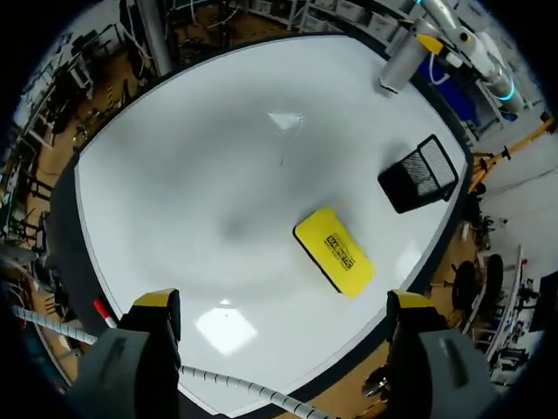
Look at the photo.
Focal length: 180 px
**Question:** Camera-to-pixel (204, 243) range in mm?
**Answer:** 207

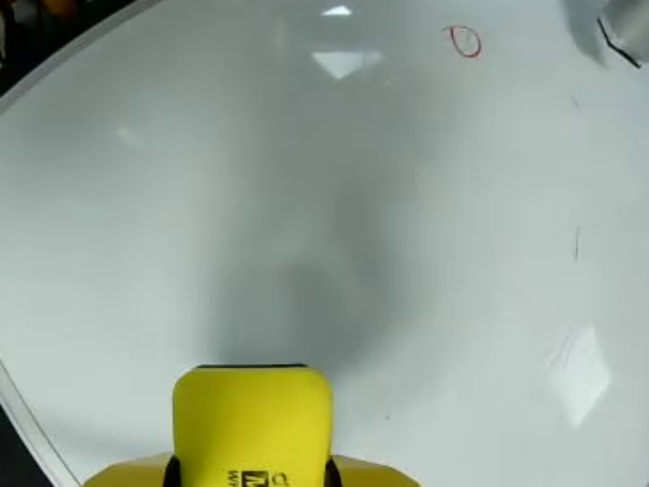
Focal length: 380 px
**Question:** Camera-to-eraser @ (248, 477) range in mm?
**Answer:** 87

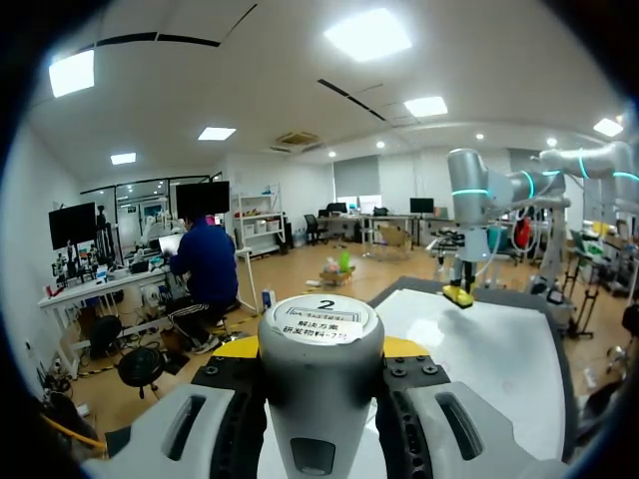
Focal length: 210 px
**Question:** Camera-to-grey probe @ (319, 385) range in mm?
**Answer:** 64

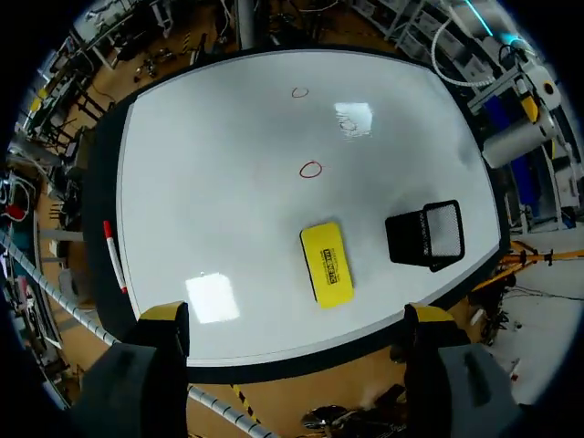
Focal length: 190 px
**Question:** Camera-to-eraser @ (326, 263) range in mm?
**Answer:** 237

